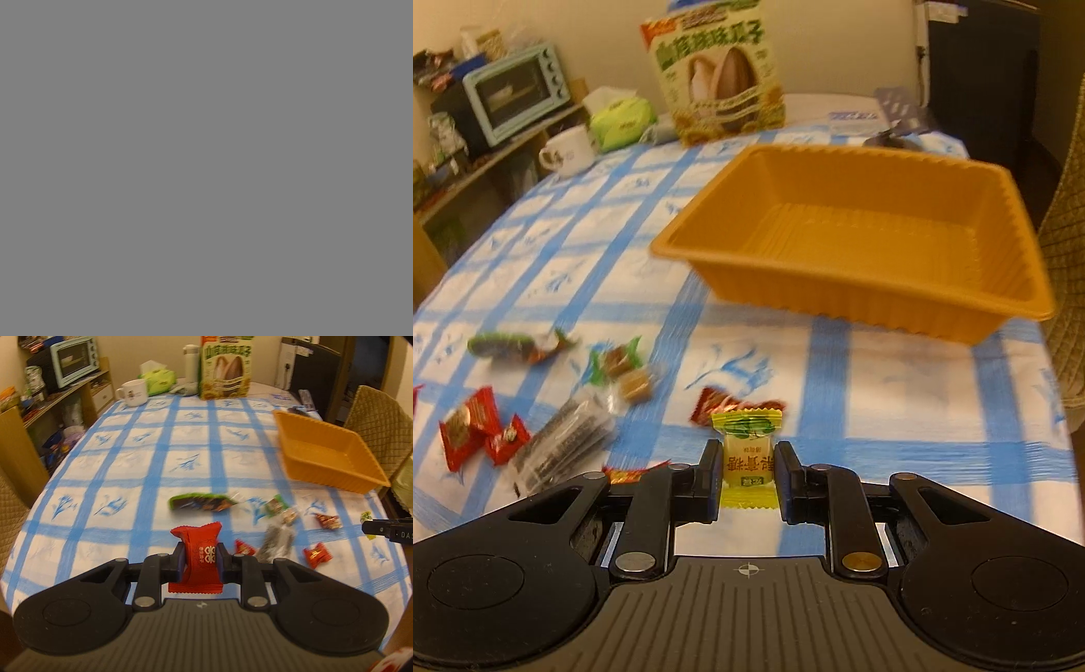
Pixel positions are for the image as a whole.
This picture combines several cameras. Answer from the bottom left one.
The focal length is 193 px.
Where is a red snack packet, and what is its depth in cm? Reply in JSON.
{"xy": [198, 555], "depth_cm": 13.9}
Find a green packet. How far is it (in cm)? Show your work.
Pixel: (201, 502)
Edge pixels: (168, 500), (238, 503)
Size in pixels = √((238 - 168)² + (503 - 500)²) = 70 px
Physical size ≈ 10.2 cm
Depth = focal length · physical size / size in pixels = 193 · 10.2 / 70 = 28.1 cm
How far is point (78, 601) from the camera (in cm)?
5.2
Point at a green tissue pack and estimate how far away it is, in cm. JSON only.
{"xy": [157, 380], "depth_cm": 62.3}
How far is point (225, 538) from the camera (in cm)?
26.7
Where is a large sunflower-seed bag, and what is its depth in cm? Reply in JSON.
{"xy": [224, 369], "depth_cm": 53.2}
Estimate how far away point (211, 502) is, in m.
0.281
